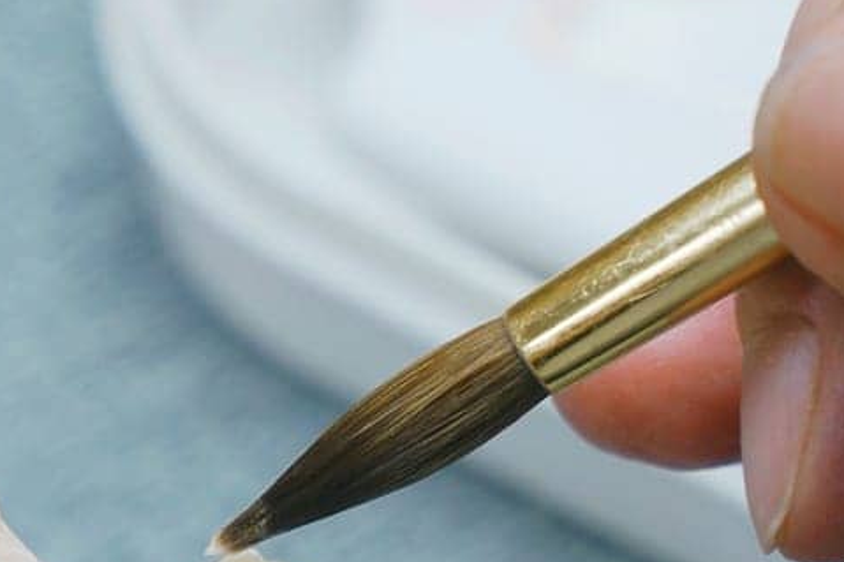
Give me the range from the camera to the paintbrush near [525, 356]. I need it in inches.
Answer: I'd say 9.7 in.
